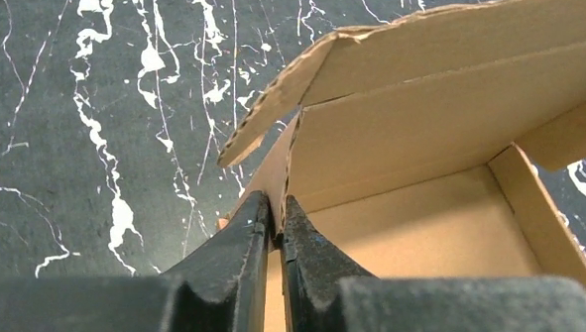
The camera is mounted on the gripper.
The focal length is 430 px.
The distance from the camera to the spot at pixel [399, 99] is 6 in.
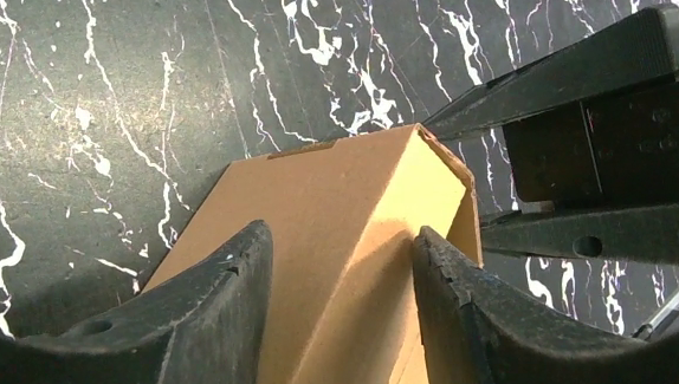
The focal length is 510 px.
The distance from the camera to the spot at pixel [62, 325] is 8 in.
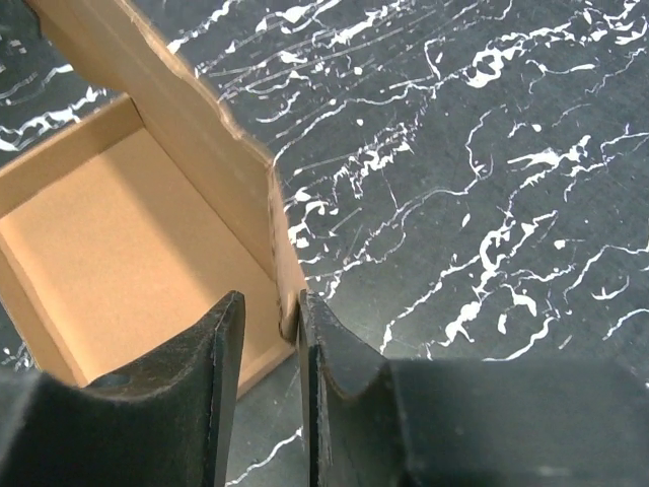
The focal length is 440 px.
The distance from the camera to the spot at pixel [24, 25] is 8 in.
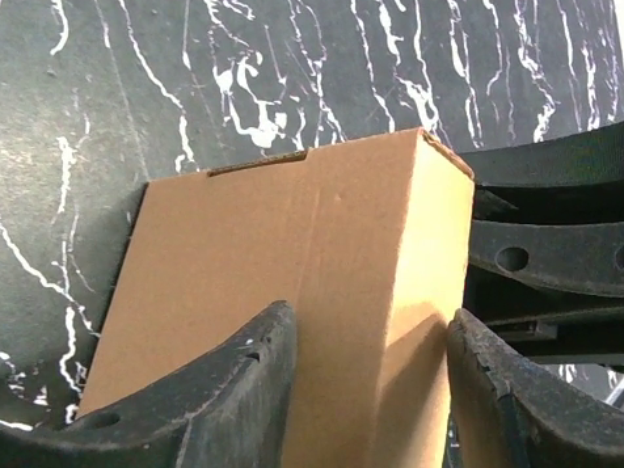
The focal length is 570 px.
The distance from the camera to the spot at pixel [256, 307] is 6 in.
